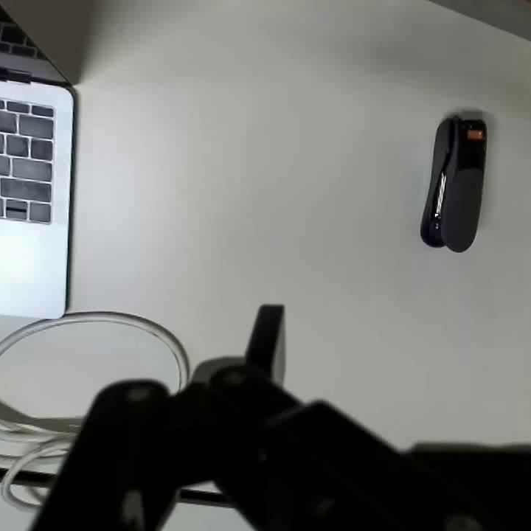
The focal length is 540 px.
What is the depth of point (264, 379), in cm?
11.5
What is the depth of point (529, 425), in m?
0.68
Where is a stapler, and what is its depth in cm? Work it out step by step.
Location: (459, 184)
Edges: (446, 247), (467, 116)
Size in pixels = √((467 − 446)² + (247 − 116)²) = 133 px
Actual size ≈ 12.5 cm
Distance from the camera = focal length × actual size / size in pixels = 540 × 12.5 / 133 = 50.8 cm
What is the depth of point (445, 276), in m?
0.59
